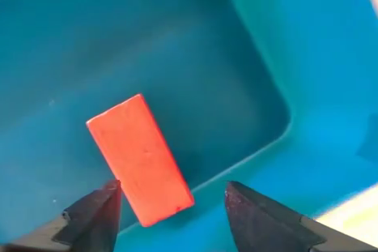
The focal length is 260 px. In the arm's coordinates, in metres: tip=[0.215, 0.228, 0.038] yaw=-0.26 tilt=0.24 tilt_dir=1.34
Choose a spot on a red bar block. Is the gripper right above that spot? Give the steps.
Red bar block: at (139, 160)
Going straight down, the gripper lands at: (175, 183)
Offset right in the image ≈ -0.017 m
Offset up in the image ≈ 0.011 m
Image right, in the arm's axes = (cos(yaw), sin(yaw)) = (cos(-0.26), sin(-0.26)) = (0.966, -0.257)
Image up, in the arm's axes = (-sin(yaw), cos(yaw)) = (0.257, 0.966)
Move = offset right · image right + offset up · image up = -0.017 · (0.966, -0.257) + 0.011 · (0.257, 0.966) = (-0.014, 0.015) m
New position = tip + move = (0.215, 0.228) + (-0.014, 0.015) = (0.201, 0.243) m
Distance to move = √((-0.014)² + 0.015²) = 0.021 m
Lined up (within 0.02 m)? 0.021 ≥ 0.02, so no
